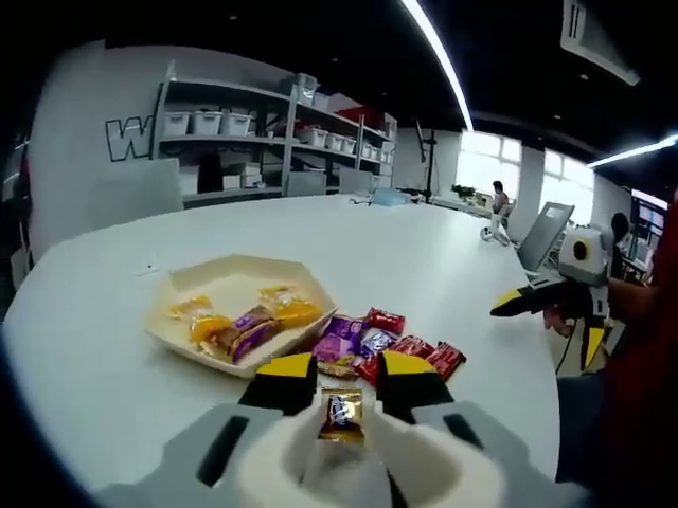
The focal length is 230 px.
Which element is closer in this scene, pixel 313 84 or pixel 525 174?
pixel 313 84

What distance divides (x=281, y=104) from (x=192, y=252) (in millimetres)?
2619

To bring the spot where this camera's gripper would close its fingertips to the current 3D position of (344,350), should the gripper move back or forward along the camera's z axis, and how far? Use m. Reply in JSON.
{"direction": "forward", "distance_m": 0.058}

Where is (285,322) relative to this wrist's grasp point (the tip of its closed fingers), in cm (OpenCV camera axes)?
(-5.5, 1.7, 8.8)

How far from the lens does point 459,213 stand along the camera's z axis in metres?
1.487

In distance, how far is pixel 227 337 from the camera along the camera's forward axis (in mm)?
169

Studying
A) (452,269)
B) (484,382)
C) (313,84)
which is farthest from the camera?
(313,84)

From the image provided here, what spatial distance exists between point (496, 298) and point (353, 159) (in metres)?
3.716

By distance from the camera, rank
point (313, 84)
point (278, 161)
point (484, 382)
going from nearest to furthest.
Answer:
point (484, 382) → point (313, 84) → point (278, 161)

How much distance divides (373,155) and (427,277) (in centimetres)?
392.7

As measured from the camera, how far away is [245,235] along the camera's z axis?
1.710 feet

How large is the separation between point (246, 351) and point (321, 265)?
241 mm

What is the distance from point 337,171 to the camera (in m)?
3.792

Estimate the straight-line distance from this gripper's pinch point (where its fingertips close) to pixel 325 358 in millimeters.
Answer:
66

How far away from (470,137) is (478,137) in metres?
0.200

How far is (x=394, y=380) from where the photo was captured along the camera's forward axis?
0.250 feet

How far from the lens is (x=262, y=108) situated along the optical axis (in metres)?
2.346

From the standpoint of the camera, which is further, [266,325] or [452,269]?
[452,269]

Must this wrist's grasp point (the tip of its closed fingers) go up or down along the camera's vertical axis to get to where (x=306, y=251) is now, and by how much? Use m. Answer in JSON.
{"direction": "up", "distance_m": 0.057}

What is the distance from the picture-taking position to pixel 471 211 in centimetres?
277.0

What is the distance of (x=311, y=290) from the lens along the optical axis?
0.265m

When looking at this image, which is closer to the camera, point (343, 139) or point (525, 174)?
point (343, 139)

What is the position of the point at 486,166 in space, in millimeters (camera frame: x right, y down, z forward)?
(3470, -2126, 4266)

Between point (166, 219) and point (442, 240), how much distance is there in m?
0.977

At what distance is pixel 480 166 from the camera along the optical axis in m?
4.361

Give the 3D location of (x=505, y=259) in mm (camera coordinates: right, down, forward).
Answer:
(489, 15, 540)

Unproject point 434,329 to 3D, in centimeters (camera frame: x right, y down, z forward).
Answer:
(11.2, 9.1, 24.4)
